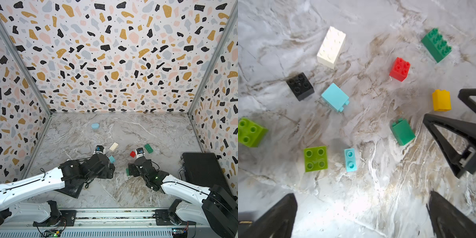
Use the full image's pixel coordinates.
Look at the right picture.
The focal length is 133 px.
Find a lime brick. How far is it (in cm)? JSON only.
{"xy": [316, 158], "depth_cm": 19.3}
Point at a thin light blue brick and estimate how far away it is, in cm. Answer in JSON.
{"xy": [350, 159], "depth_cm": 20.4}
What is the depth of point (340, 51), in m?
0.26
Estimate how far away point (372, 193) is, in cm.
24.1
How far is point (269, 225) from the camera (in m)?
0.07
